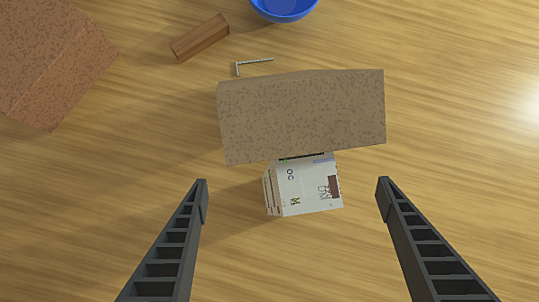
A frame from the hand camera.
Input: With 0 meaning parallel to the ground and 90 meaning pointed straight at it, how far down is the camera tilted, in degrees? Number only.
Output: 80
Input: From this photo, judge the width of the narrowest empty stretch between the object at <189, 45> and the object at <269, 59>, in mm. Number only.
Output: 33
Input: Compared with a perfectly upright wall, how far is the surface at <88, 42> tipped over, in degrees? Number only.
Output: 0
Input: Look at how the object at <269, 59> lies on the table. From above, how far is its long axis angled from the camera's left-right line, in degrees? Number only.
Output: 9
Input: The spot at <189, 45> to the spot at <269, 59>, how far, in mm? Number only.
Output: 94
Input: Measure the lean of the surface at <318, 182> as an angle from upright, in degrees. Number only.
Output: 90
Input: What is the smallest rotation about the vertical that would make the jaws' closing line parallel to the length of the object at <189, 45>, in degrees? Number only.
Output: 34
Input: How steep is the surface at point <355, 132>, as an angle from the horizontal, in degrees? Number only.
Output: 22
